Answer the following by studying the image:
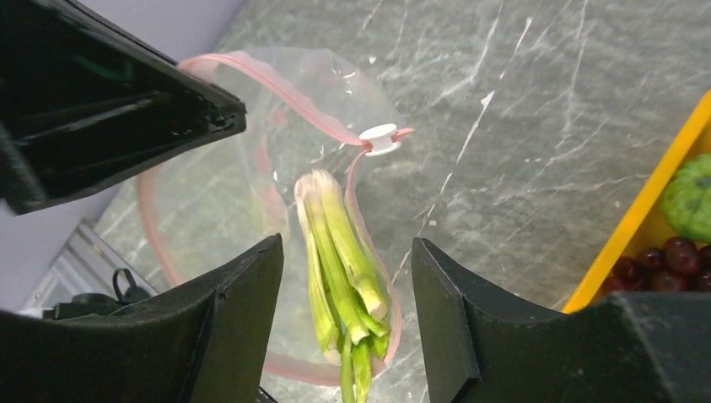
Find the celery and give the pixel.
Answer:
(339, 243)

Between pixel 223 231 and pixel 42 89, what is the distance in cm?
41.4

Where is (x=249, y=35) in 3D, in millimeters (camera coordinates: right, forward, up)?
(-187, 644, 293)

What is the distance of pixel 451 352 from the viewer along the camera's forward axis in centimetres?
8.4

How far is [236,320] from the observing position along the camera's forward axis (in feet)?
0.31

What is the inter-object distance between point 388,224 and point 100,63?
0.34 m

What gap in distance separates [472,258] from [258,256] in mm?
305

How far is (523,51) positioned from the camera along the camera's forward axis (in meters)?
0.44

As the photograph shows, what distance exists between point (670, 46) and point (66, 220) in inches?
34.47

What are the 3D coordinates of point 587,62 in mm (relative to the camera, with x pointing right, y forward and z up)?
(261, 403, 156)

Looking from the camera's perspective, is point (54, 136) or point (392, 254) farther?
point (392, 254)

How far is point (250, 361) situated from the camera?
107 mm

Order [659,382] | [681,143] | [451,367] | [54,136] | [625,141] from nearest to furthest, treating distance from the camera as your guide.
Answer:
[659,382] → [451,367] → [54,136] → [681,143] → [625,141]

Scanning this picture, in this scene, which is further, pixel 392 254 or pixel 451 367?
pixel 392 254

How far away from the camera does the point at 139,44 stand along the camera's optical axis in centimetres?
13.2

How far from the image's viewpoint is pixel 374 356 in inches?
7.92

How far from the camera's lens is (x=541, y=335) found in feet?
0.14

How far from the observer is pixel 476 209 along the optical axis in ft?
1.29
